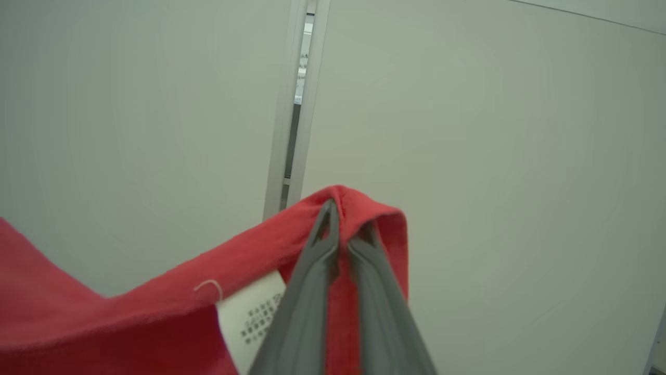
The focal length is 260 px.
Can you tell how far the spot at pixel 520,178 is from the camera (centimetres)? ~59.6cm.
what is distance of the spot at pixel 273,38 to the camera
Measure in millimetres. ~619mm.
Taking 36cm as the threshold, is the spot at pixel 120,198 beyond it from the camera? Yes.
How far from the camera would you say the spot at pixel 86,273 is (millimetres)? ~684mm.
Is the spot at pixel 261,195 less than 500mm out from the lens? No.
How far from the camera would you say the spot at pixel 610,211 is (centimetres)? ~58.1cm.
